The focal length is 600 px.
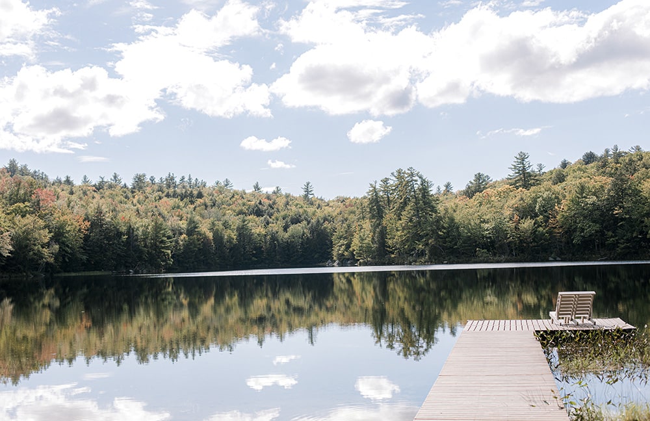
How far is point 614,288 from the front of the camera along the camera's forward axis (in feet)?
98.3

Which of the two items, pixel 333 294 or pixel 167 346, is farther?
pixel 333 294

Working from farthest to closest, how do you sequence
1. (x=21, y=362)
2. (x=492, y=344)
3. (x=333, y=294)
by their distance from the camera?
(x=333, y=294), (x=21, y=362), (x=492, y=344)

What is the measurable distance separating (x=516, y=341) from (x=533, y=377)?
11.6 feet

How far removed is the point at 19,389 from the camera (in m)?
13.4

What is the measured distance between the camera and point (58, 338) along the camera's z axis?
2088 cm

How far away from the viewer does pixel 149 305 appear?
32.7m

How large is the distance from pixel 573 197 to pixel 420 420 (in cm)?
7622

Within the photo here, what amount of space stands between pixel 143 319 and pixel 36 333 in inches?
194

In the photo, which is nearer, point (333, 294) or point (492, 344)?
point (492, 344)

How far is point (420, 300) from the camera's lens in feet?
96.7

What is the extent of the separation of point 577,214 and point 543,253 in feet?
22.7

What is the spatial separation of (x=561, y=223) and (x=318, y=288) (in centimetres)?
4740

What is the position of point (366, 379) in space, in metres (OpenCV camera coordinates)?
(0.95, 3.83, 13.51)

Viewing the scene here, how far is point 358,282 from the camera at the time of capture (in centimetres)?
4747

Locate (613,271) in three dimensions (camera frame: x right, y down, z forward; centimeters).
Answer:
(2169, 461, 4488)

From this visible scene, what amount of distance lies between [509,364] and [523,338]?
2910 millimetres

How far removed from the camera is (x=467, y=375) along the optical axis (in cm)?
1089

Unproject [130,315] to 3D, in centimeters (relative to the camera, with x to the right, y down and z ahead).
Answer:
(-901, 487, 2775)

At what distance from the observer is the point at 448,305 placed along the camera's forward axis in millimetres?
26719

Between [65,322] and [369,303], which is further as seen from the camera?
[369,303]

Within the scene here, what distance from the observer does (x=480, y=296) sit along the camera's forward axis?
97.7 feet

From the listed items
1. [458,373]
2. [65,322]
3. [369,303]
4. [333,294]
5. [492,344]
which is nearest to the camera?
[458,373]
